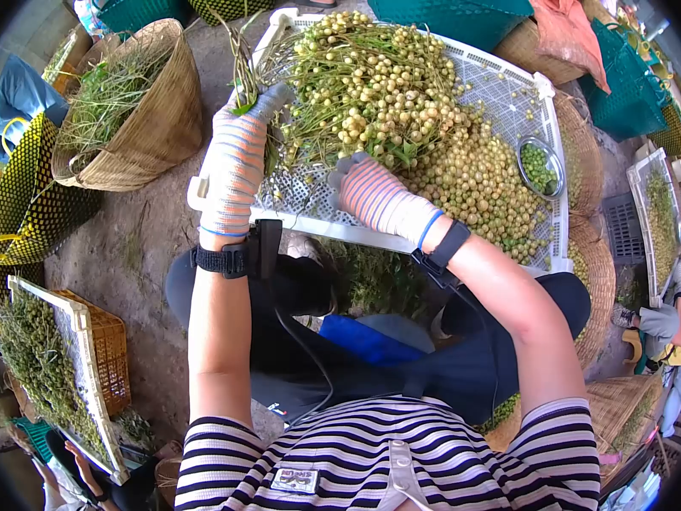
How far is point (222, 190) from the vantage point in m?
0.211

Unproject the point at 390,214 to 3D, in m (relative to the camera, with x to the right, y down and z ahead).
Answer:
(0.066, -0.053, 0.334)

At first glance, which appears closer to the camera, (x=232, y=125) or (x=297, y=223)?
(x=232, y=125)

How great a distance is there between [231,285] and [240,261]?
0.031 m

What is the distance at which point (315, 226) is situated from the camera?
1.376 ft

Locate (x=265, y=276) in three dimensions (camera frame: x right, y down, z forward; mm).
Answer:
(-86, 24, 289)

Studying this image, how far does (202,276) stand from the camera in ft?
0.789

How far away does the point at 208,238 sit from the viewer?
227 millimetres

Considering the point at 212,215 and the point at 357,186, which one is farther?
the point at 357,186

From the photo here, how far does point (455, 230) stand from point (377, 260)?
43.5 centimetres

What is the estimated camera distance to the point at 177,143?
2.091 ft

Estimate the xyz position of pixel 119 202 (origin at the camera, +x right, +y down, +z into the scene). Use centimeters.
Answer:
(-92.2, -21.7, 78.8)

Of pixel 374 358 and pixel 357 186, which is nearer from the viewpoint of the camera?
pixel 357 186

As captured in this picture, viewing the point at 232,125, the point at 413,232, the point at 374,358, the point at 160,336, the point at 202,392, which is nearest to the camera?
the point at 232,125

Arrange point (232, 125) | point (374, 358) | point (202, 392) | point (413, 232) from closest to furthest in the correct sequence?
point (232, 125)
point (202, 392)
point (413, 232)
point (374, 358)

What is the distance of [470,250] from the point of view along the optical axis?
0.283m

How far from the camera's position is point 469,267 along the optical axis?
11.20 inches

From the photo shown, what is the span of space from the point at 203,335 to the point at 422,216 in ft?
0.971

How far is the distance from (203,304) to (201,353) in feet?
0.186

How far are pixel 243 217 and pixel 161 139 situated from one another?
58.4 cm

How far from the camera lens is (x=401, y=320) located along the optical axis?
22.41 inches

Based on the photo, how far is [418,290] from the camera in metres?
0.741

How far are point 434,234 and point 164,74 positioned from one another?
2.266 feet
